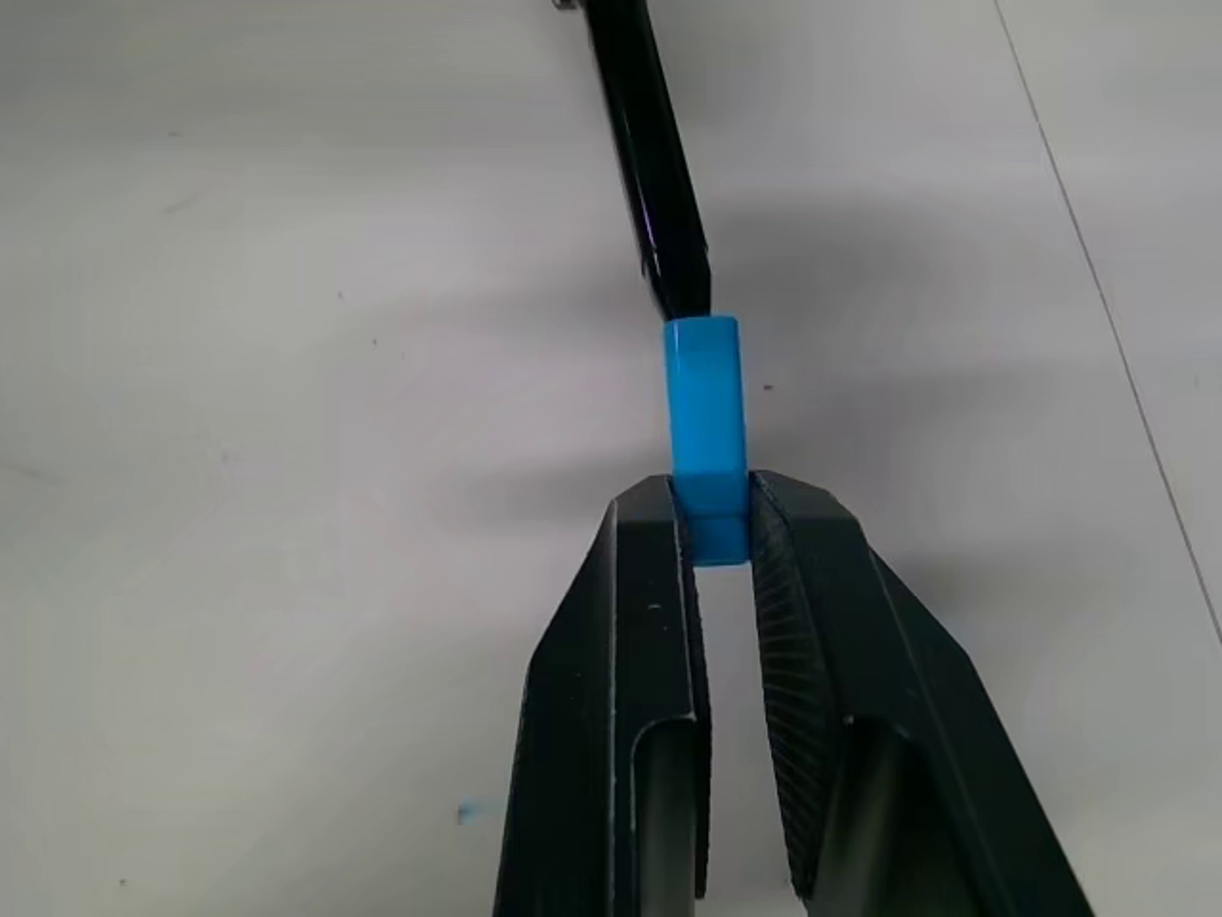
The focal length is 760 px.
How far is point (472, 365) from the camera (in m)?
0.177
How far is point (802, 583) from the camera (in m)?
0.070
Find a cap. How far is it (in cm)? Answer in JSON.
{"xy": [703, 417], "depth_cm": 9.9}
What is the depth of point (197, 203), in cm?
18.0
